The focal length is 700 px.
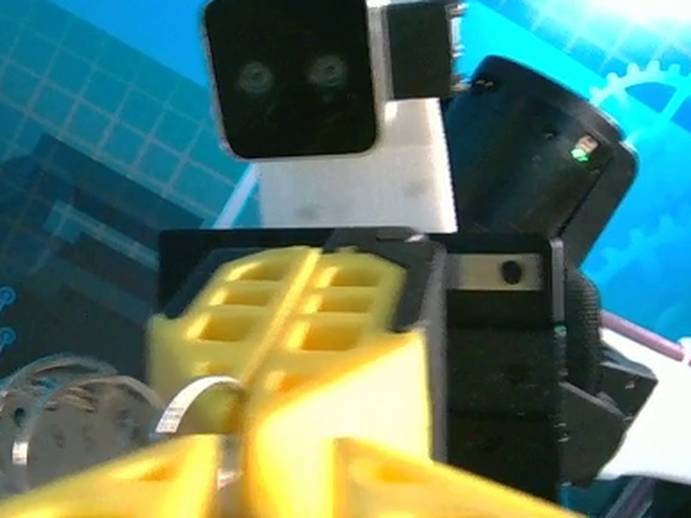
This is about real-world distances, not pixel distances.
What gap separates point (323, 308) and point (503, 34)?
56.6cm

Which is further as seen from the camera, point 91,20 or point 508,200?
point 91,20

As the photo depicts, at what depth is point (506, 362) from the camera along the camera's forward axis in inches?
6.77

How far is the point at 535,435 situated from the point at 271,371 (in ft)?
0.278

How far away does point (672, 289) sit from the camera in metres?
0.726

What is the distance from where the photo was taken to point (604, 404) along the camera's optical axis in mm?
277

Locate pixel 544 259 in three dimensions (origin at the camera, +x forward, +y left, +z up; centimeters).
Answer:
(17.5, -4.7, 0.0)

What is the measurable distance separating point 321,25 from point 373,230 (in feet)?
0.163

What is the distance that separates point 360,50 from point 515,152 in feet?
0.293

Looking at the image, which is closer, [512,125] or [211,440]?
[211,440]

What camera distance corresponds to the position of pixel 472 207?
23.6 cm

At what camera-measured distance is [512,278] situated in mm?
176

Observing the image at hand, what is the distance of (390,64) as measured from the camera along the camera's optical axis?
0.164 metres

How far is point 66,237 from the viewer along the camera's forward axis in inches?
25.54

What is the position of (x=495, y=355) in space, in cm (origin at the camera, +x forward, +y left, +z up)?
(17.2, -3.5, -2.3)

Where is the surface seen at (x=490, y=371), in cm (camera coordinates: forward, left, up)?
(17.2, -3.4, -2.7)

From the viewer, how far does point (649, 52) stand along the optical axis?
65.4cm

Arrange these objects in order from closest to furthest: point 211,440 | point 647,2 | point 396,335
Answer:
1. point 211,440
2. point 396,335
3. point 647,2

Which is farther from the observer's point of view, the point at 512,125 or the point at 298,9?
the point at 512,125

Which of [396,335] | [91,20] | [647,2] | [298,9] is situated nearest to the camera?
[396,335]

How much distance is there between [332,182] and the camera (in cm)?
18.4

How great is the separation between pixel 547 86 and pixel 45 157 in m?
0.528

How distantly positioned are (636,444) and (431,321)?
23.6 cm
